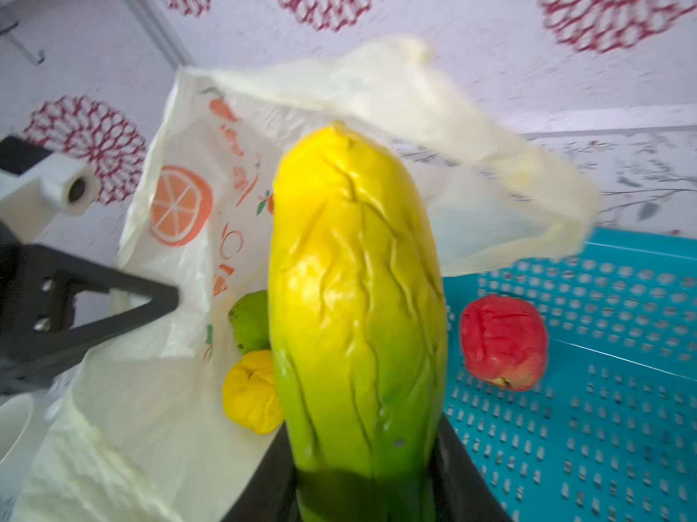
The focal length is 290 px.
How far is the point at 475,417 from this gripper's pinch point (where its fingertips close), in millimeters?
205

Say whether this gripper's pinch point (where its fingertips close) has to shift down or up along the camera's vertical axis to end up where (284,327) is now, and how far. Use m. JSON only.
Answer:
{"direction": "up", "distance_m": 0.035}

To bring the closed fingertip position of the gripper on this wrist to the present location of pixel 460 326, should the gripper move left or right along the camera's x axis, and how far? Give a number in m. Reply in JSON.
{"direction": "right", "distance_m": 0.092}

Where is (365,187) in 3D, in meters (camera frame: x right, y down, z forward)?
(0.004, -0.015, 0.062)

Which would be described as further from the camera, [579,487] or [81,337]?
[579,487]

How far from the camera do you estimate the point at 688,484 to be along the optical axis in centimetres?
18.4

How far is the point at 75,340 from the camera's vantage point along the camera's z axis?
174 millimetres

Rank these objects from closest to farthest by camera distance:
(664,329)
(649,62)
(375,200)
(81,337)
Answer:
(375,200), (81,337), (664,329), (649,62)

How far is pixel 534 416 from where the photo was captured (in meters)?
0.24

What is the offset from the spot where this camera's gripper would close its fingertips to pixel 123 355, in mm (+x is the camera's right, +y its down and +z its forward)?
(-148, 8, 103)

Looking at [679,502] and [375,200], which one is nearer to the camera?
[375,200]

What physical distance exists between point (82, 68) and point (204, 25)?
21.6 centimetres

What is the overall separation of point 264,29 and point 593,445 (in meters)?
0.68

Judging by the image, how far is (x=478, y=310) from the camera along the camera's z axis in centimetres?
24.1

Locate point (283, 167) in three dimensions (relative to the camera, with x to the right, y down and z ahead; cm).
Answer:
(-1.5, -2.1, 7.0)

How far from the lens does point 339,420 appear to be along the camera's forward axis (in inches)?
2.46

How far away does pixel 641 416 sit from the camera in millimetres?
210

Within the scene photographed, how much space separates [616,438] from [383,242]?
0.28 m

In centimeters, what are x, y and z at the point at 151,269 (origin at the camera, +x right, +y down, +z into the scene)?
(-13.6, 0.5, 21.4)

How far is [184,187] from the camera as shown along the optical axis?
21.5 cm

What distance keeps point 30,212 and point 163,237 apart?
2.93 inches

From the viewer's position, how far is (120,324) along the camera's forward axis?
19.0 cm

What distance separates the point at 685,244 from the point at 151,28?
832 millimetres

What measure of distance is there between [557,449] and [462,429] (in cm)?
7.1

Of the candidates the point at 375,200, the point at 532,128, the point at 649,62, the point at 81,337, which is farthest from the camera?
the point at 532,128

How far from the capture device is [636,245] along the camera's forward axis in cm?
18.2

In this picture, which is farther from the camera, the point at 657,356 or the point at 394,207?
the point at 657,356
